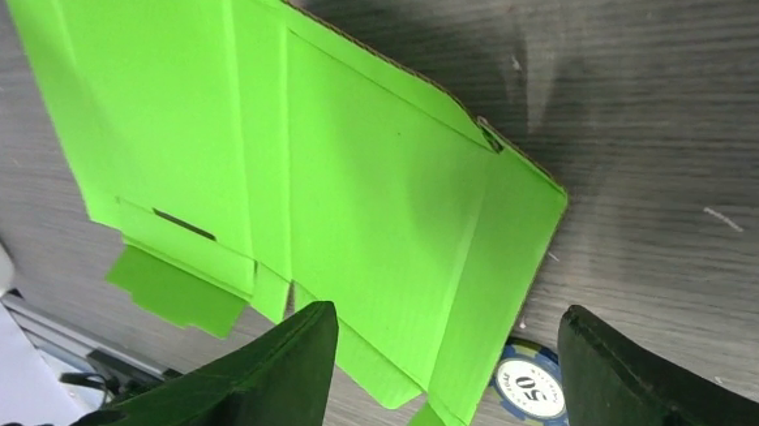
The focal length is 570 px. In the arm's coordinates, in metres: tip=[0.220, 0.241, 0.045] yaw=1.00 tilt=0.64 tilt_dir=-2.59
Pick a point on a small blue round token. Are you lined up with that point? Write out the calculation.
Small blue round token: pixel (524, 382)
Where the gripper would land if lowered vertically: (487, 274)
Offset right in the picture: about 0.010 m
Offset up in the picture: about -0.052 m
Picture right, in the arm's axes = (cos(yaw), sin(yaw)) = (cos(1.00), sin(1.00)) = (0.540, 0.841)
Picture up, in the arm's axes = (-sin(yaw), cos(yaw)) = (-0.841, 0.540)
Move = offset right * picture right + offset up * picture up = 0.010 * (0.540, 0.841) + (-0.052) * (-0.841, 0.540) = (0.049, -0.020) m
New position = tip + move = (0.220, 0.241) + (0.049, -0.020) = (0.269, 0.221) m
Distance to move = sqrt(0.049^2 + (-0.020)^2) = 0.053 m
Lined up (within 0.02 m)? 0.053 >= 0.02, so no
